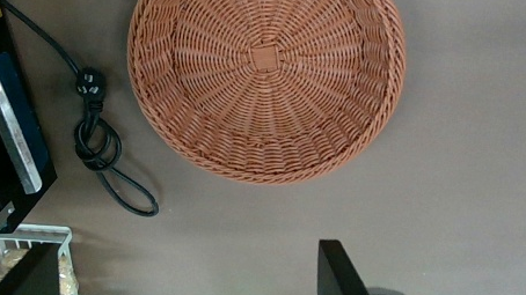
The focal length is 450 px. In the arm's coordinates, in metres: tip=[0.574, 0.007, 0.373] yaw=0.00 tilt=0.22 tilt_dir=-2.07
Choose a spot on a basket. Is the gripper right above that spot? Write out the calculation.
Basket: at (268, 50)
Going straight down, the gripper lands at: (272, 19)
Error right in the picture ≈ -0.005 m
Error up in the picture ≈ -0.036 m
Picture right, in the arm's axes = (cos(yaw), sin(yaw)) = (cos(0.00), sin(0.00)) = (1.000, 0.000)
Picture up, in the arm's axes = (-sin(yaw), cos(yaw)) = (0.000, 1.000)
Move = error right × picture right + error up × picture up = -0.005 × (1.000, 0.000) + (-0.036) × (0.000, 1.000) = (-0.005, -0.036) m
New position = tip + move = (0.574, 0.007) + (-0.005, -0.036) = (0.569, -0.029) m
Length of the move = √((-0.005)² + (-0.036)²) = 0.036 m
Lined up (within 0.02 m)? 0.036 ≥ 0.02, so no
